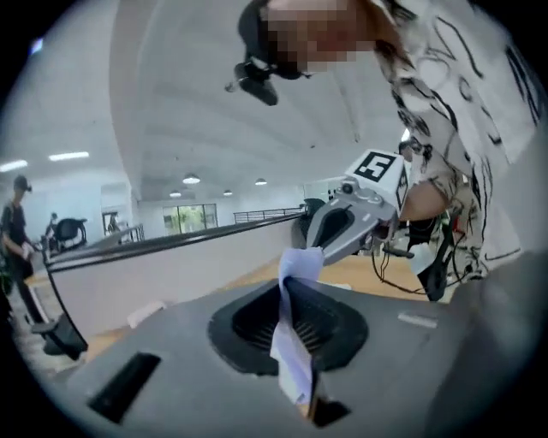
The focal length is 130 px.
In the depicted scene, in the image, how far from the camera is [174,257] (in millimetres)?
380

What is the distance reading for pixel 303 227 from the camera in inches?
41.59

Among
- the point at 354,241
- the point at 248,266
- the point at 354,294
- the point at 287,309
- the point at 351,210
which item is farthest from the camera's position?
the point at 248,266

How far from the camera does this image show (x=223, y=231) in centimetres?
56.8

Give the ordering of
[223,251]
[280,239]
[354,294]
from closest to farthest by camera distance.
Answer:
[354,294] < [223,251] < [280,239]

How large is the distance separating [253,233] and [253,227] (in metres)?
0.03

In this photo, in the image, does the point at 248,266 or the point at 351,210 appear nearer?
the point at 351,210

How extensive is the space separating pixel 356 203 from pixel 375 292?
41.1cm

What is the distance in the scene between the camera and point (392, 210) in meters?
0.14

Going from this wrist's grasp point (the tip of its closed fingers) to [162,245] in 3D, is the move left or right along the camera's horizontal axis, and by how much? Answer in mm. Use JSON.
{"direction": "left", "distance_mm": 413}

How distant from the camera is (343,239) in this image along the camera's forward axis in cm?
15.6

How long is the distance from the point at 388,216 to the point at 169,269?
60.4cm

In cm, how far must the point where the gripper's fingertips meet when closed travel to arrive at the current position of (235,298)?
5.3

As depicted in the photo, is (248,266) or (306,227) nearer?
(248,266)

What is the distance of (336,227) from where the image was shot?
20.4 cm

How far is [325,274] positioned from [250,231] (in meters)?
0.45

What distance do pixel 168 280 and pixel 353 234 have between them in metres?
0.57

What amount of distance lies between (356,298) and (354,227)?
118 millimetres

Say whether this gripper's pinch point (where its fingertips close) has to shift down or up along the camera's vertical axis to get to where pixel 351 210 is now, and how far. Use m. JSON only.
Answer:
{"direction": "up", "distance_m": 0.063}

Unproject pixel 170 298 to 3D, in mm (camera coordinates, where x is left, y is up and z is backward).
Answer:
(396, -305, -344)

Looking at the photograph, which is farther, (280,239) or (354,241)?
(280,239)

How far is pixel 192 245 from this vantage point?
44.2 centimetres

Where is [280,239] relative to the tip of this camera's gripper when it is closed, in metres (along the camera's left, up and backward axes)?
(-0.005, -0.126, -0.849)

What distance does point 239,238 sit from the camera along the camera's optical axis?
2.109ft

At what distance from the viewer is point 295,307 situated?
0.09 m

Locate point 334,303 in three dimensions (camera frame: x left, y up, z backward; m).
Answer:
(-0.031, -0.049, -0.061)

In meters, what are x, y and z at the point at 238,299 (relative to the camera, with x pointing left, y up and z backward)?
(0.025, -0.051, -0.069)
